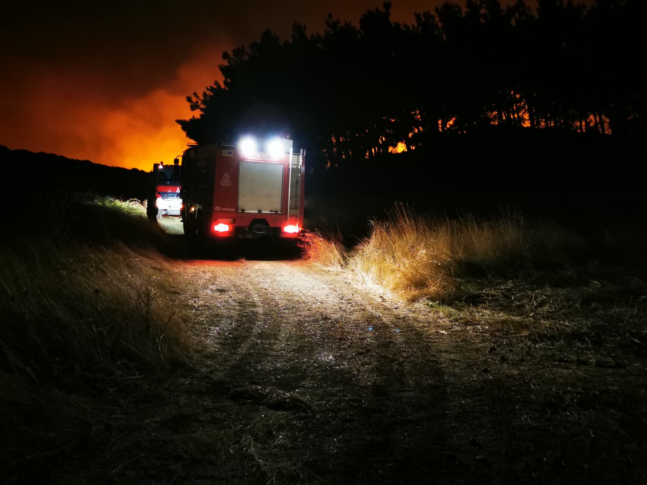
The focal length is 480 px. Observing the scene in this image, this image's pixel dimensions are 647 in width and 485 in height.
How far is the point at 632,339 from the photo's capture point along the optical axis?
18.1ft

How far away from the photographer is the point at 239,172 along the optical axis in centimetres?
1352

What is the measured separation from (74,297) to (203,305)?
2093 mm

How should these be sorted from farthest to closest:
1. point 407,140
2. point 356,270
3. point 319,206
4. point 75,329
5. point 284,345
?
point 407,140, point 319,206, point 356,270, point 284,345, point 75,329

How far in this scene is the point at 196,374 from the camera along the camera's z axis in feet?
15.1

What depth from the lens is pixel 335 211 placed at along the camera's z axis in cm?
2241

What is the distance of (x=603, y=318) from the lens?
629 cm

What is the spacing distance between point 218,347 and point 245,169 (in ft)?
28.9

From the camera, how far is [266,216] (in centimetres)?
1391

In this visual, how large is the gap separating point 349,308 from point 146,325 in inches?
129

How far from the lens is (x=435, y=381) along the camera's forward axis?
4.60 metres

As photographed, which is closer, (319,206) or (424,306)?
(424,306)

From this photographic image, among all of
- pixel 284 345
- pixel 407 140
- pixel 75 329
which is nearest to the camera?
pixel 75 329

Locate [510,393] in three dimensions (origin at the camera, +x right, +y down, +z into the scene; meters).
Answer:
(1.67, 1.35, 4.31)

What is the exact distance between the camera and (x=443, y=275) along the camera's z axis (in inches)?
337

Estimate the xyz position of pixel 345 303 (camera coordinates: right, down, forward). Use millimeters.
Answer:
(369, 1000, 7945)

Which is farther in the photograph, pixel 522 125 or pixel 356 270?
pixel 522 125

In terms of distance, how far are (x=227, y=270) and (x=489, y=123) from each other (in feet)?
94.6

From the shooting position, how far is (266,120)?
33.4 metres

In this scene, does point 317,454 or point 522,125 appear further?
point 522,125

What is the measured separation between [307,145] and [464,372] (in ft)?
109

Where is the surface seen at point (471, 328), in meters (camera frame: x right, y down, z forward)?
(1.97, 1.14, 6.44)

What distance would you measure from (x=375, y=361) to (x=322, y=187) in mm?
36905
